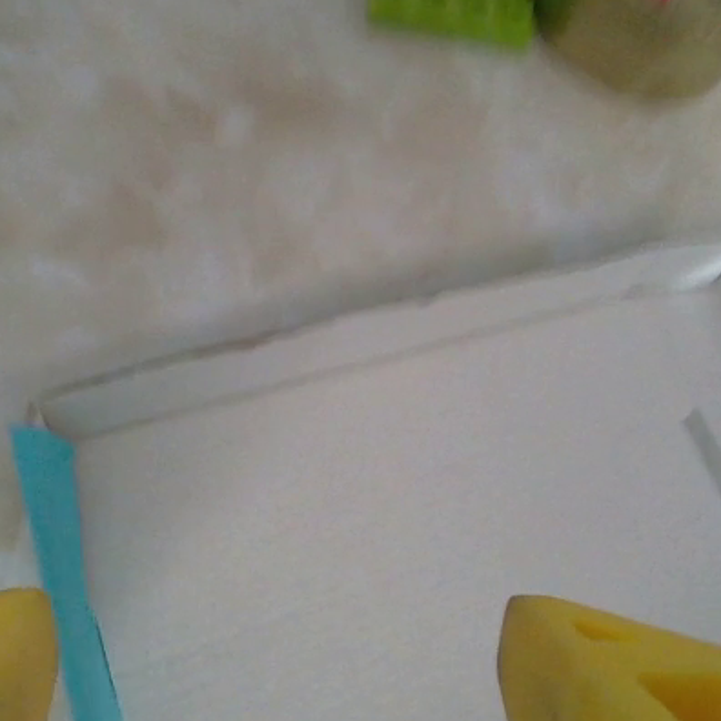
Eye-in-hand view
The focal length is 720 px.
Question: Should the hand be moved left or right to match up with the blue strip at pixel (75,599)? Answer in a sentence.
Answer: The blue strip at pixel (75,599) lies to the gripper's left.

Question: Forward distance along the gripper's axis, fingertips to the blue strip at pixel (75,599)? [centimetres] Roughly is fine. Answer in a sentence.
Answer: In the gripper's forward direction, the gap from the tips to the blue strip at pixel (75,599) measures 6 centimetres.

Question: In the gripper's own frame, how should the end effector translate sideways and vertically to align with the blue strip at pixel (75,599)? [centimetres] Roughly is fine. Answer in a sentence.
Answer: Aligning the claw with the blue strip at pixel (75,599) in the gripper frame takes 5 centimetres left and 5 centimetres down.

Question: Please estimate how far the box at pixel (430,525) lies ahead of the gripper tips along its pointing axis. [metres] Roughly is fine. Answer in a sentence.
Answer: The axial distance from the jaws to the box at pixel (430,525) is 0.09 metres.

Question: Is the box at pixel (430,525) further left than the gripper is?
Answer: No.

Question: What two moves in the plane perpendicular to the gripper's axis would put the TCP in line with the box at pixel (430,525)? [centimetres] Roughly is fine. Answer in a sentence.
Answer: The sideways and vertical offset from the gripper's axis to the box at pixel (430,525) is 4 centimetres right and 6 centimetres down.

